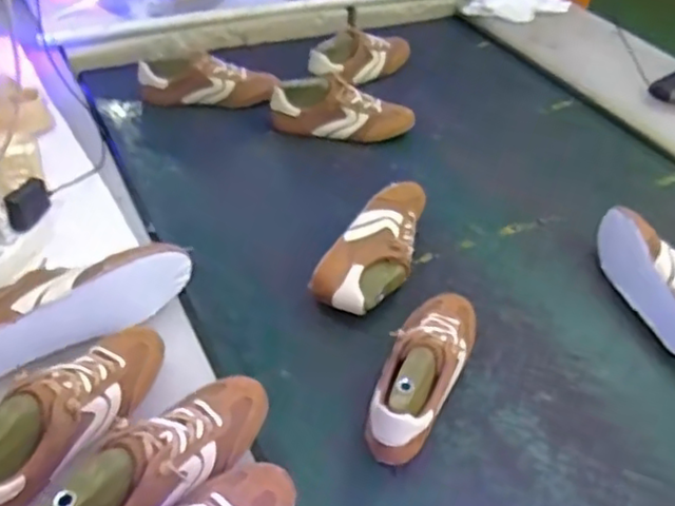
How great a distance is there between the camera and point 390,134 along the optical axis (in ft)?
3.82

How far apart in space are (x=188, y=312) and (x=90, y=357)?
0.16 m

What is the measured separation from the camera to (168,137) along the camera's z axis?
115.3cm

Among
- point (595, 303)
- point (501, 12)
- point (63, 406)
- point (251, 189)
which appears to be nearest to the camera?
point (63, 406)

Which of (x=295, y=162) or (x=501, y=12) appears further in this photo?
(x=501, y=12)

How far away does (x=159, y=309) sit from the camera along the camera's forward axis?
76.6 centimetres

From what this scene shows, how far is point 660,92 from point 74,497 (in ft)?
3.80

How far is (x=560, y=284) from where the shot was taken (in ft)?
3.03

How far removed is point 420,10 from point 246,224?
827mm

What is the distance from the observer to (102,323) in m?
0.72

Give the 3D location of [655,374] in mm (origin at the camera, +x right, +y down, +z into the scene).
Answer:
(376, 144, 817)

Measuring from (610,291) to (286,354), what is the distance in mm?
445

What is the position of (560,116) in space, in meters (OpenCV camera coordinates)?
(0.420, -0.257, 1.302)

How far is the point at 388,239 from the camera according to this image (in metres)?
0.87

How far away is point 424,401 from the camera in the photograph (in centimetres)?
70.1

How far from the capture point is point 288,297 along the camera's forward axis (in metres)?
0.86

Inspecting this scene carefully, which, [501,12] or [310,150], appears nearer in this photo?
[310,150]

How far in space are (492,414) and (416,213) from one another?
0.30m

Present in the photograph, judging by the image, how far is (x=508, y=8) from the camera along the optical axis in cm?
154.0

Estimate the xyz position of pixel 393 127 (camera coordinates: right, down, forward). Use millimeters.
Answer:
(95, -212, 1163)

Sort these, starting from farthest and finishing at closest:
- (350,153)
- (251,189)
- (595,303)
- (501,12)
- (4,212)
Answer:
(501,12)
(350,153)
(251,189)
(595,303)
(4,212)

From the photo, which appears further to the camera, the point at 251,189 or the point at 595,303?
the point at 251,189

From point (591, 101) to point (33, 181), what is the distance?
1.03 metres
